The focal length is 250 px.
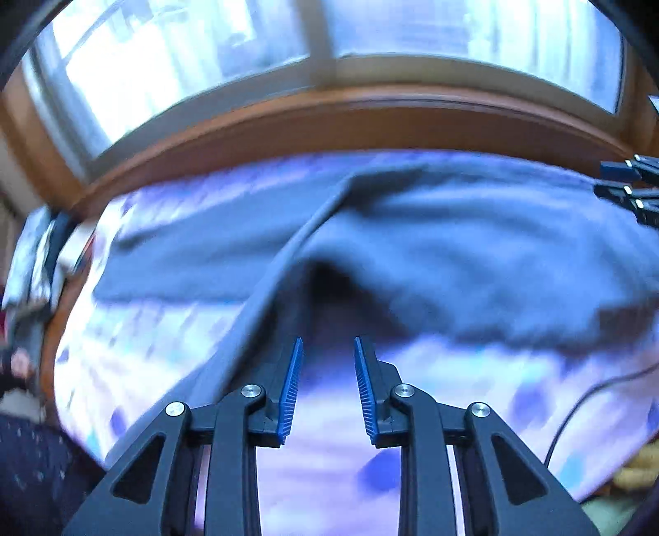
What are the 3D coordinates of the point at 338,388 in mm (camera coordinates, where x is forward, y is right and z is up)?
(183, 9, -86)

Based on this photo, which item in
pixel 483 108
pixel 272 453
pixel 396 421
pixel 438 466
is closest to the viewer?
pixel 438 466

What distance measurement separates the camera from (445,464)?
0.146ft

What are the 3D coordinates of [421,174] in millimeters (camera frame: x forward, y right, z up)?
(264, 111, 120)

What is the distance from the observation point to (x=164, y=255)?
0.29 meters

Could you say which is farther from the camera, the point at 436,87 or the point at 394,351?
the point at 436,87

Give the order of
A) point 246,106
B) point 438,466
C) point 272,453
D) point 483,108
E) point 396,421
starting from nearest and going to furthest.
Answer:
point 438,466, point 396,421, point 272,453, point 483,108, point 246,106

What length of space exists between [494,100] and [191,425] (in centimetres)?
48.7

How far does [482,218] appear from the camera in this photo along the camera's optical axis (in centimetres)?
23.0

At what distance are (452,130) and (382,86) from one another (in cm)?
13.3

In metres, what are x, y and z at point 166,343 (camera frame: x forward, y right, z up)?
(0.232, -0.177, -0.073)

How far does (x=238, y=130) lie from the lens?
30.7cm

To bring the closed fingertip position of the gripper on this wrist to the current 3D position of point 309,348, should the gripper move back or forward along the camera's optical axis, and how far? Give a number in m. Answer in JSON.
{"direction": "forward", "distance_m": 0.068}

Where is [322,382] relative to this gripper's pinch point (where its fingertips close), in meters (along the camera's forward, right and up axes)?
(0.056, -0.004, -0.047)

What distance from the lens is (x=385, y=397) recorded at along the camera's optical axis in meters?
0.07

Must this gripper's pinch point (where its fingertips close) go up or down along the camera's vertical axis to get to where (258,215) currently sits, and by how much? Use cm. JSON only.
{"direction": "up", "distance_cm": 10.9}

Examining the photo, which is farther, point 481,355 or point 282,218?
point 282,218

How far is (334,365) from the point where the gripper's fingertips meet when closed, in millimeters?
70

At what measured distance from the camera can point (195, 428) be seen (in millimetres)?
60

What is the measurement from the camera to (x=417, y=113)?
272 mm

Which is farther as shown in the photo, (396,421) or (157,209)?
(157,209)

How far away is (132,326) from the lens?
0.824 ft

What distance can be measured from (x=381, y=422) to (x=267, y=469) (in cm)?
15.2

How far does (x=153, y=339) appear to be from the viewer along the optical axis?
236 millimetres

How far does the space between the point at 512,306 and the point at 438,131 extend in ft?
0.82

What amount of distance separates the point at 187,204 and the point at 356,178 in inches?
10.21

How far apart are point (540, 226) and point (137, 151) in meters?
0.77
